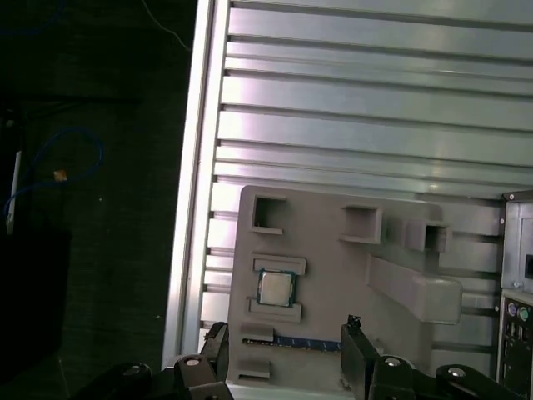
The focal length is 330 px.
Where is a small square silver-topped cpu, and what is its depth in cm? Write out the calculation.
Location: (276, 283)
Edges: (258, 287), (293, 289)
Span in the image = sqrt((293 - 258)^2 + (289 - 287)^2) = 35 px
Real span ≈ 3.6 cm
Distance = focal length * real span / span in the image = 330 * 3.6 / 35 = 33.9 cm
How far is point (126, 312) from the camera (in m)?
1.215
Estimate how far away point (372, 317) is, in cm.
34.9
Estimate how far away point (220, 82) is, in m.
0.368
